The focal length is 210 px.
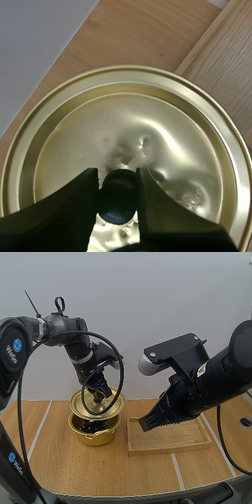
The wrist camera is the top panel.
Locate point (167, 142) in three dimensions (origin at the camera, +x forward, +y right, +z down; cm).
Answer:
(13.7, 2.8, 1.1)

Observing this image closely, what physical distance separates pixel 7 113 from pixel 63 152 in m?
0.20

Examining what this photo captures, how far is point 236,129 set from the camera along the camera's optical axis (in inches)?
4.82

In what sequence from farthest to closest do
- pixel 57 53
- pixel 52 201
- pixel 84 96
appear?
pixel 57 53 → pixel 84 96 → pixel 52 201

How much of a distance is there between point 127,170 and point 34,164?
2.60 inches

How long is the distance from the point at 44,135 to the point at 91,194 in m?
0.06

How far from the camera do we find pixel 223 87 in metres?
0.23

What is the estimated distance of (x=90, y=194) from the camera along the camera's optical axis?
0.11 meters

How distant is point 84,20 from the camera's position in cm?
28.0

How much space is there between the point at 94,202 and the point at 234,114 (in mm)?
186

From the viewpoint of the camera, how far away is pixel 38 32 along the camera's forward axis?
0.30m

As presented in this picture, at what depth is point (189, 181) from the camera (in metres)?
0.14

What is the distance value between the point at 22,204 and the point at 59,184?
2.7cm

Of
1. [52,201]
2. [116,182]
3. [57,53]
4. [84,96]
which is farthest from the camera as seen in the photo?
[57,53]

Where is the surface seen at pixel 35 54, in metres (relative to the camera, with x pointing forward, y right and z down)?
(0.296, -0.129, -0.102)

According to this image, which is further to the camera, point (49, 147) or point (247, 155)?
point (49, 147)

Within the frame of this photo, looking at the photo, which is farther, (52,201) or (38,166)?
(38,166)

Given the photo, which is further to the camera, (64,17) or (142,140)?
(64,17)

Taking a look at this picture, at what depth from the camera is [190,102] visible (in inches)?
5.03

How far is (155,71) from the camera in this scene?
128 mm

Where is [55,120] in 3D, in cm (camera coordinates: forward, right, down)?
(14.3, -4.8, -0.4)

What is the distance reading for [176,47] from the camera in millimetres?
252

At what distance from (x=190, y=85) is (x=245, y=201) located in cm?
8.0
